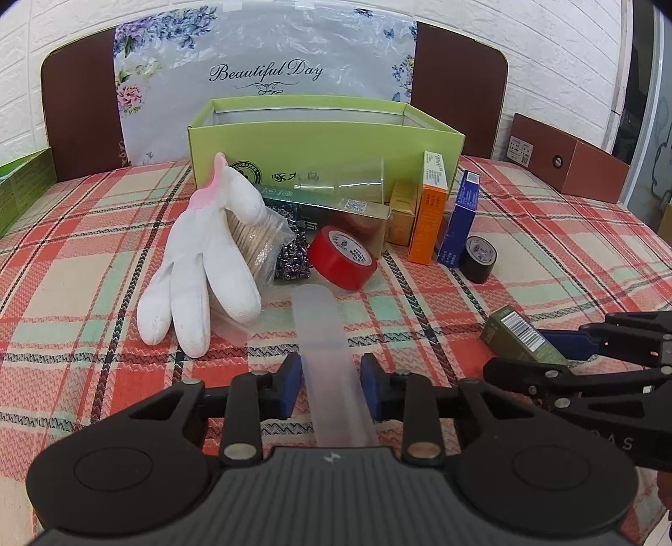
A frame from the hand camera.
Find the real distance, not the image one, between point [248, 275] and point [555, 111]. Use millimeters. approx. 797 millimeters
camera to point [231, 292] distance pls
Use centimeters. approx. 16.8 centimeters
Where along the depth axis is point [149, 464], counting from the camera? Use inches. approx. 2.0 inches
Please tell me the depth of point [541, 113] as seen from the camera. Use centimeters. approx. 52.2 centimeters
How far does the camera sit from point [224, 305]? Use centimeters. approx. 16.8 centimeters
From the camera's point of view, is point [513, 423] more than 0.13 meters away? nope
